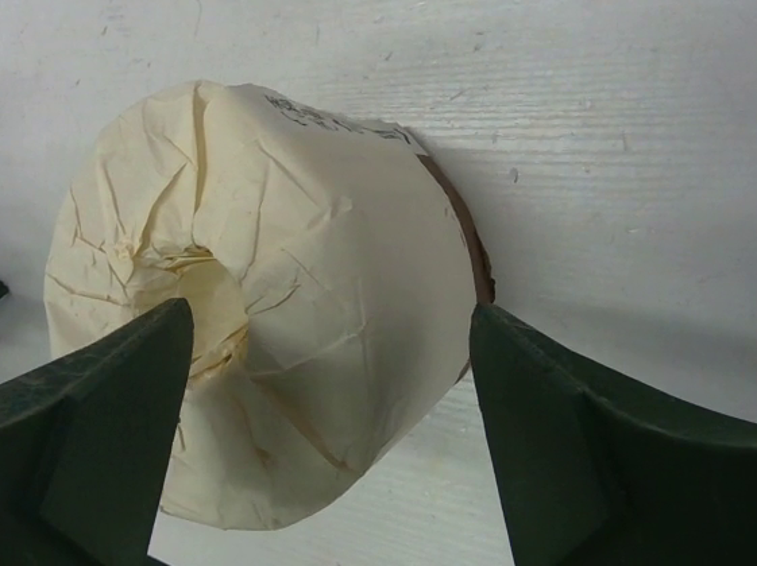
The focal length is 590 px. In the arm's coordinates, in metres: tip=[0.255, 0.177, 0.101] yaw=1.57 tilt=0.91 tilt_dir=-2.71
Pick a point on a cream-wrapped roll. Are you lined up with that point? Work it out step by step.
Cream-wrapped roll: at (255, 205)
Where the gripper would land, going straight down: (329, 313)
Offset right in the image ≈ -0.008 m
Offset up in the image ≈ 0.028 m
Image right, in the arm's axes = (cos(yaw), sin(yaw)) = (cos(1.57), sin(1.57)) = (0.001, 1.000)
Image up, in the arm's axes = (-sin(yaw), cos(yaw)) = (-1.000, 0.001)
Move = offset right × image right + offset up × image up = -0.008 × (0.001, 1.000) + 0.028 × (-1.000, 0.001) = (-0.028, -0.008) m
Goal = tip + move = (0.255, 0.177) + (-0.028, -0.008) = (0.227, 0.169) m
Distance to move = √((-0.028)² + (-0.008)²) = 0.029 m
Lined up (within 0.02 m)? 0.029 ≥ 0.02, so no
